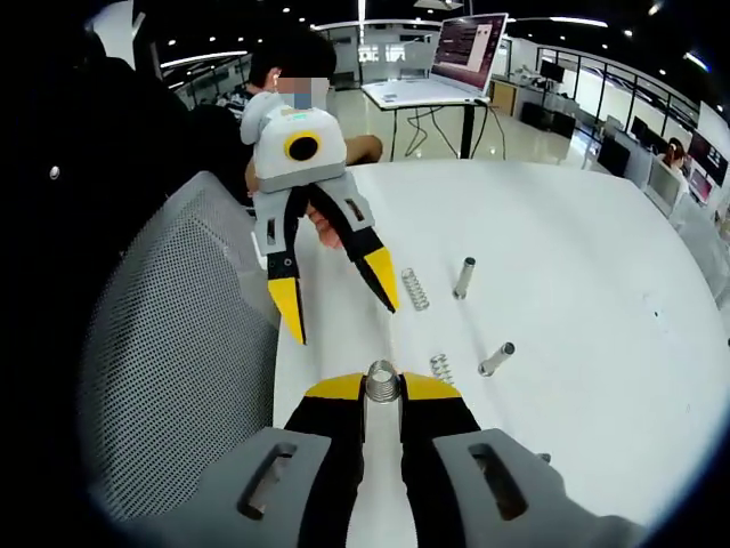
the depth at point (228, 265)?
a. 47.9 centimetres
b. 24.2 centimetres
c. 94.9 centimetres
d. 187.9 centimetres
b.

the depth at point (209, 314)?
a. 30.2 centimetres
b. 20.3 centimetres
b.

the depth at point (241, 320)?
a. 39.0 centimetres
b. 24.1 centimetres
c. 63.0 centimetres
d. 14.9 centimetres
b.

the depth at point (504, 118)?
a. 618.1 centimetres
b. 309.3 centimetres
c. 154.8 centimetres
b.

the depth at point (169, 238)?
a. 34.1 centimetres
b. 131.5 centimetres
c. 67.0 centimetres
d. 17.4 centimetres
d.

